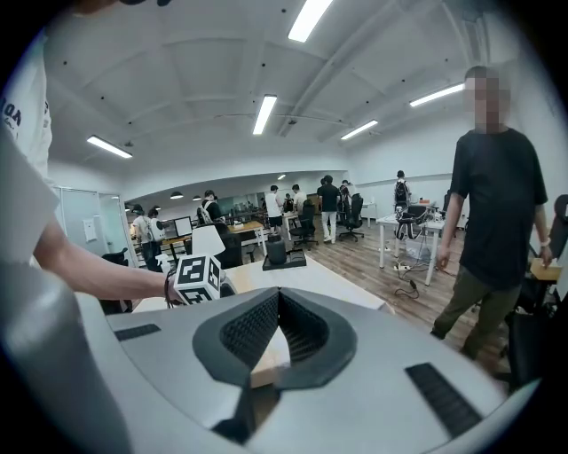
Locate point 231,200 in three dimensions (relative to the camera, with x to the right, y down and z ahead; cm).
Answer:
(-189.9, -83.1, 475.2)

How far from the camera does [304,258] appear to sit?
89.1 cm

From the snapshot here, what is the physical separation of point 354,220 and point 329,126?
2978 millimetres

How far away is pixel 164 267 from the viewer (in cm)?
67.7

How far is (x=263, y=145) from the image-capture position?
3.691 m

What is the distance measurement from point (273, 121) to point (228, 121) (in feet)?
3.972

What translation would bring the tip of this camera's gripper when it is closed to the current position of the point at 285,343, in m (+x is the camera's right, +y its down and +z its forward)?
(0.016, 0.330, 0.236)

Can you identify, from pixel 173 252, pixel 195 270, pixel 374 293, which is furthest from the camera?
pixel 173 252

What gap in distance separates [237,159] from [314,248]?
319.9 cm

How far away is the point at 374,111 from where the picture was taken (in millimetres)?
2460

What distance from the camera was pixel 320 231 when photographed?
13.907 feet

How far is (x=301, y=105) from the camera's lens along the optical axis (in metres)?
2.506

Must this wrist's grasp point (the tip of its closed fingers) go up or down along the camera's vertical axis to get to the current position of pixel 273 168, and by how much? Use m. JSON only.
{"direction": "up", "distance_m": 1.711}

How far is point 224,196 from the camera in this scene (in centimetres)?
465.8

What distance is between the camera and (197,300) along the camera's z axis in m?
0.195

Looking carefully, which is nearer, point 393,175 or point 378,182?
point 393,175

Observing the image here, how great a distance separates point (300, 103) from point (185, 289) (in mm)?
3546

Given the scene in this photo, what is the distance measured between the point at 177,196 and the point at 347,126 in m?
5.840

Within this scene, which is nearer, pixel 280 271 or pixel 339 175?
pixel 280 271

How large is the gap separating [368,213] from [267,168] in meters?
3.665

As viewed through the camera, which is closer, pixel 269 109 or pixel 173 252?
pixel 269 109

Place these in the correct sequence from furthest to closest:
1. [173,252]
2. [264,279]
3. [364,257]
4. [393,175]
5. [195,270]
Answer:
1. [393,175]
2. [173,252]
3. [364,257]
4. [264,279]
5. [195,270]

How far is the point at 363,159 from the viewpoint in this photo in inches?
157.45

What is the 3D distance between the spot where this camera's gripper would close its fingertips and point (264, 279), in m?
0.721

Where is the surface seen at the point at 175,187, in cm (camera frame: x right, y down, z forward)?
(-297.5, -99.2, 308.1)

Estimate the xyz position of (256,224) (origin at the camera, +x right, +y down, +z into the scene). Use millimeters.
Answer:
(-623, 36, 3116)

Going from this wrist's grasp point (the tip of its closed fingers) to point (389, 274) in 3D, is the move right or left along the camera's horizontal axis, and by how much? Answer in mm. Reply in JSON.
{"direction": "right", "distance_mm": 1536}
